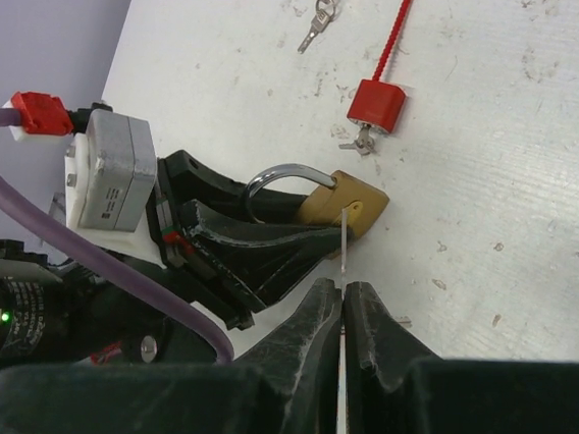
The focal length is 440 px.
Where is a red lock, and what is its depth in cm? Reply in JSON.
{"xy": [380, 97], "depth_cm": 31.1}
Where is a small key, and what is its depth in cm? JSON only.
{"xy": [323, 16], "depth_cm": 37.7}
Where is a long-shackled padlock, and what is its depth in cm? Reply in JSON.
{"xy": [344, 192], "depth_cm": 29.3}
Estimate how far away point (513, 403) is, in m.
0.032
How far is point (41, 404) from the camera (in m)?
0.032
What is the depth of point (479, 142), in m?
0.282
